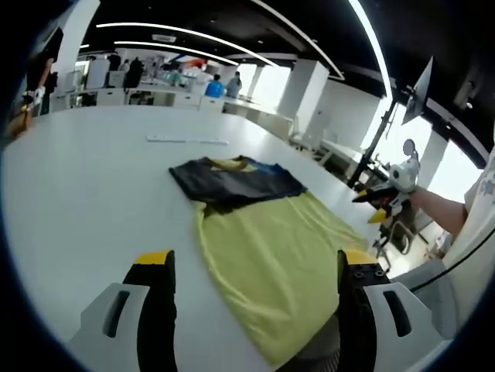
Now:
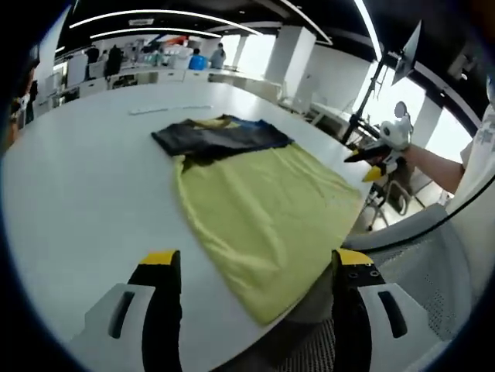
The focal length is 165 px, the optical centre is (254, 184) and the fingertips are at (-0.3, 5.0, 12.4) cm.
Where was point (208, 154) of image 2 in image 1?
[228, 202]
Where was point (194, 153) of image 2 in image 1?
[215, 201]
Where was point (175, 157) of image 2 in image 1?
[196, 203]
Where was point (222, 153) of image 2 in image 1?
[241, 201]
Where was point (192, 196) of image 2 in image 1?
[212, 247]
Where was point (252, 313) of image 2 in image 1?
[266, 357]
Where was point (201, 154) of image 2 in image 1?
[221, 202]
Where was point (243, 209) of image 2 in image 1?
[260, 262]
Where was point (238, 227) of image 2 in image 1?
[256, 280]
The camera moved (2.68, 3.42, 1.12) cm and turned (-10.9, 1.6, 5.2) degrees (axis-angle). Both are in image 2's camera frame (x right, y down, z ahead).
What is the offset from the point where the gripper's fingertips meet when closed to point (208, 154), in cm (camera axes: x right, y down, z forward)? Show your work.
Match in image 1: (228, 202)
Lens distortion: too large to triangulate
Depth by eye: about 28.0 cm
Right of the camera: about -8.2 cm
Down from the camera: about -5.2 cm
Offset = (right, down, depth) - fingertips = (-8.2, -5.2, 28.0) - (-0.3, 5.0, 12.4) = (-7.9, -10.2, 15.6) cm
Would the fingertips close on that exact spot? no
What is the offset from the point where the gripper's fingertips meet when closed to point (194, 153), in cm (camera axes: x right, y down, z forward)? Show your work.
Match in image 1: (215, 201)
Lens distortion: too large to triangulate
Depth by eye: about 25.1 cm
Right of the camera: about -9.7 cm
Down from the camera: about -5.0 cm
Offset = (right, down, depth) - fingertips = (-9.7, -5.0, 25.1) - (-0.3, 5.0, 12.4) = (-9.4, -10.0, 12.7) cm
Would the fingertips close on that exact spot? no
